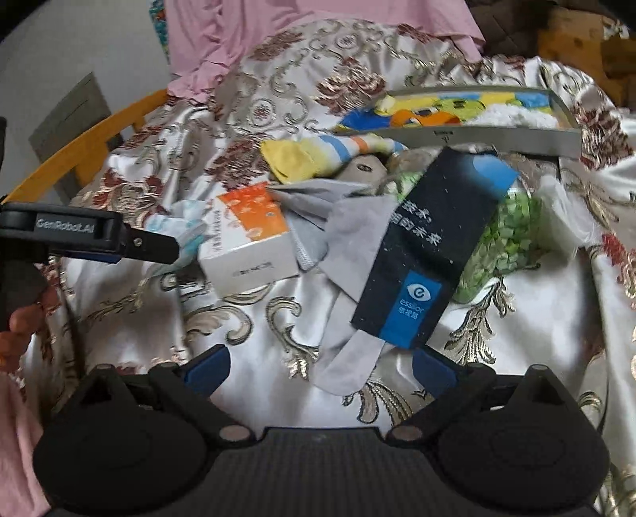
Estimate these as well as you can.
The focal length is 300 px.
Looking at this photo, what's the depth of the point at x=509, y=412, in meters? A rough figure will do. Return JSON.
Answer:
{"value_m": 0.05}
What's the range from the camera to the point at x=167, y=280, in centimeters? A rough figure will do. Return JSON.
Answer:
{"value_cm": 23}
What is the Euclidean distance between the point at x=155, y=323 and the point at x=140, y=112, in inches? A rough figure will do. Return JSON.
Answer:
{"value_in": 31}
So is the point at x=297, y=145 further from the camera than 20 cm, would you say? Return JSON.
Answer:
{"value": true}
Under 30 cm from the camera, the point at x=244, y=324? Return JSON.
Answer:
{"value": true}
